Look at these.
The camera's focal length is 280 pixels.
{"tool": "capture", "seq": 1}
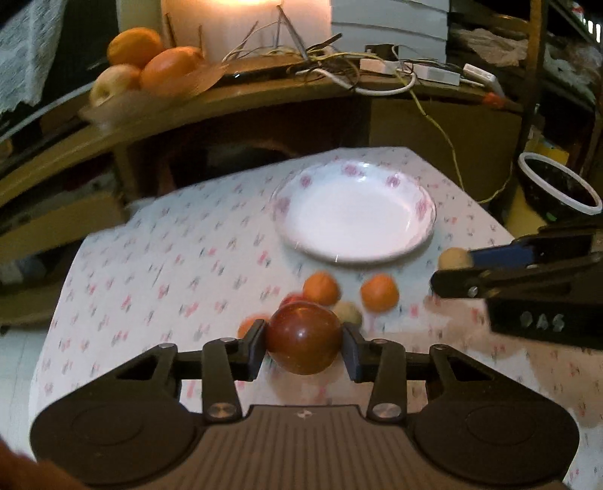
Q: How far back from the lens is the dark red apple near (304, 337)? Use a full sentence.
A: Seen from the camera, the dark red apple near (304, 337) lies at a depth of 0.139 m.
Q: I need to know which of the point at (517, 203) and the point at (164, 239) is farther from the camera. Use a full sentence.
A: Between the point at (517, 203) and the point at (164, 239), the object deeper in the scene is the point at (517, 203).
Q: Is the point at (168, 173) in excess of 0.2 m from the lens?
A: Yes.
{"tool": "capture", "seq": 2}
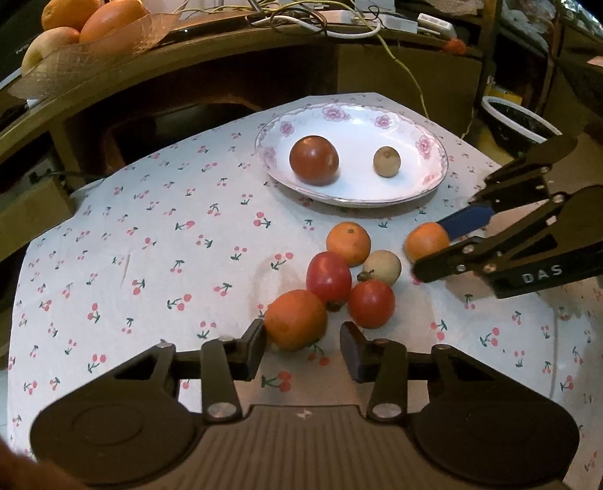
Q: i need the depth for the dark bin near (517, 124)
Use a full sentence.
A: Seen from the camera, the dark bin near (517, 124) lies at a depth of 0.407 m.
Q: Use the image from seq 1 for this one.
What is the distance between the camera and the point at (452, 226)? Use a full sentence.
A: Relative to the camera, the point at (452, 226) sits at a depth of 0.304 m.
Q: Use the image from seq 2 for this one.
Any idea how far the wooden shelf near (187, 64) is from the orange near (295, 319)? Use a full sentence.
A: The distance from the wooden shelf near (187, 64) to the orange near (295, 319) is 0.312 m.
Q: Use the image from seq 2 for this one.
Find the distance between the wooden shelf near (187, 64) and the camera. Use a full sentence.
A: The wooden shelf near (187, 64) is at a depth of 0.249 m.
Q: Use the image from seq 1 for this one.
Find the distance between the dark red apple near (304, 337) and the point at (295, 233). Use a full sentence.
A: The point at (295, 233) lies at a distance from the dark red apple near (304, 337) of about 0.162 m.
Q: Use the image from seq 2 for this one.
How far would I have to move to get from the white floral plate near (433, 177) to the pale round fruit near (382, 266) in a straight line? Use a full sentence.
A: The distance from the white floral plate near (433, 177) to the pale round fruit near (382, 266) is 0.107 m.
